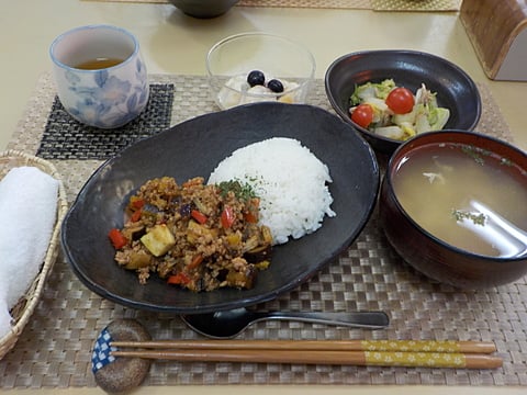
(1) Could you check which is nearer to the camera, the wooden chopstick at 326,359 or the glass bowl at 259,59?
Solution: wooden chopstick
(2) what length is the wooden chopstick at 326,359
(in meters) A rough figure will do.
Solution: 0.23
